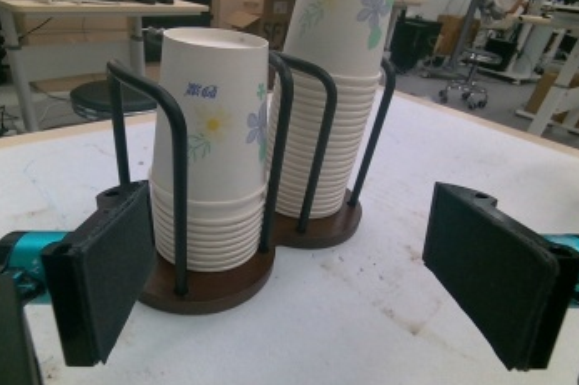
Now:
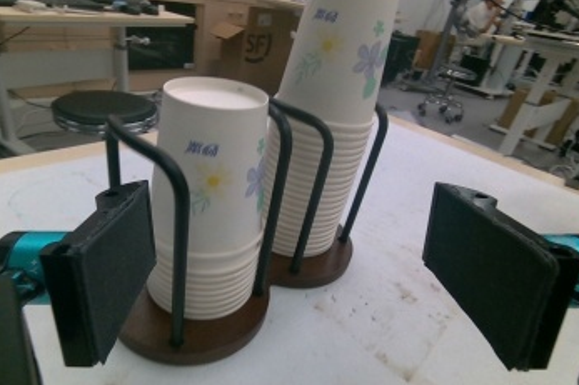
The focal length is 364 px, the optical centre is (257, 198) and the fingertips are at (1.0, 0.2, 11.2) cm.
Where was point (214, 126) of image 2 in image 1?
[213, 67]
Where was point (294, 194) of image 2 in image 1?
[298, 151]
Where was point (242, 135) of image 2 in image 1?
[242, 77]
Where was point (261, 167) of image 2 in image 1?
[262, 113]
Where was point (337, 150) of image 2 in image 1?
[342, 104]
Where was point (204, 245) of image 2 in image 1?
[205, 193]
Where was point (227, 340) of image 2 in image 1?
[232, 291]
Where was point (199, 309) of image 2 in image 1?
[202, 260]
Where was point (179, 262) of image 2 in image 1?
[179, 210]
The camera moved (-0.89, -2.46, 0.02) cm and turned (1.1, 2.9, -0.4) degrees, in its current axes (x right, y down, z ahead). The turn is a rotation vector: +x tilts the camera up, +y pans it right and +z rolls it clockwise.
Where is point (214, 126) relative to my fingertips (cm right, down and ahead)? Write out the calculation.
Same point in image 1: (213, 67)
Lens distortion: small
Without the rotation = (213, 67) rotated by (-1.1, -2.9, 0.4) degrees = (195, 74)
Disparity in y = 74 − 126 = -52 px
Pixels from centre = 74 − 198 = -124 px
Depth = (focal length × move down − pixels from centre × move ahead) / disparity = (364 × (-2.46) − (-124) × 0.02) / (-52) = (-895.44 − (-2.48)) / (-52) = -892.96 / (-52) = 17.2 cm
Right of the camera = (x − centre x) × depth / focal length = (214 − 257) × 17.2 / 364 = -2.0 cm
Down from the camera = (y − centre y) × depth / focal length = (126 − 198) × 17.2 / 364 = -3.4 cm
From the fingertips = (right, down, depth) − fingertips = (-2.0, -3.4, 17.2) − (1.0, 0.2, 11.2) = (-3.0, -3.6, 6.0) cm
Would closing now pinch that exact spot? no
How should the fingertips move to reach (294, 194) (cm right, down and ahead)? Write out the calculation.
Same point in image 1: (298, 151)
Lens distortion: small
Without the rotation = (298, 151) rotated by (-1.1, -2.9, 0.4) degrees = (280, 159)
Disparity in y = 159 − 194 = -35 px
Pixels from centre = 159 − 198 = -39 px
Depth = (focal length × move down − pixels from centre × move ahead) / disparity = (364 × (-2.46) − (-39) × 0.02) / (-35) = (-895.44 − (-0.78)) / (-35) = -894.66 / (-35) = 25.6 cm
Right of the camera = (x − centre x) × depth / focal length = (294 − 257) × 25.6 / 364 = 2.6 cm
Down from the camera = (y − centre y) × depth / focal length = (194 − 198) × 25.6 / 364 = -0.3 cm
From the fingertips = (right, down, depth) − fingertips = (2.6, -0.3, 25.6) − (1.0, 0.2, 11.2) = (1.6, -0.5, 14.4) cm
Would closing now pinch that exact spot? no
